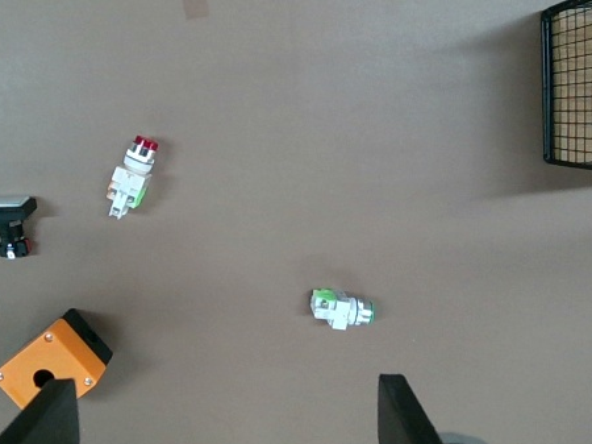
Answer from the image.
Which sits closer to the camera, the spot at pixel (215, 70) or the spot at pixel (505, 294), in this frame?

The spot at pixel (215, 70).

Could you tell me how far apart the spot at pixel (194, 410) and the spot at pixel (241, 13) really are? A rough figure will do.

~429 millimetres.

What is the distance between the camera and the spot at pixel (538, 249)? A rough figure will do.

~569 millimetres.

